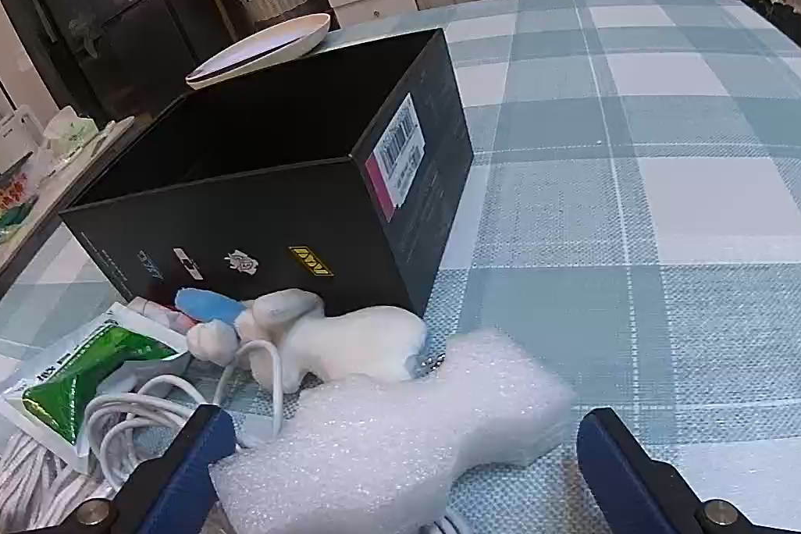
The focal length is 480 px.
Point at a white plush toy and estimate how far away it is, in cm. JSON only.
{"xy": [376, 344], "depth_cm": 15.2}
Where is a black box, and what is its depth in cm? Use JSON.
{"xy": [264, 182], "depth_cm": 14.3}
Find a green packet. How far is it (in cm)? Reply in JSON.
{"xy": [60, 400], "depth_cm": 13.7}
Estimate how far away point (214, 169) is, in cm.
29.5
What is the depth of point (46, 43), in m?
2.034
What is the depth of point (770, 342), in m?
0.128
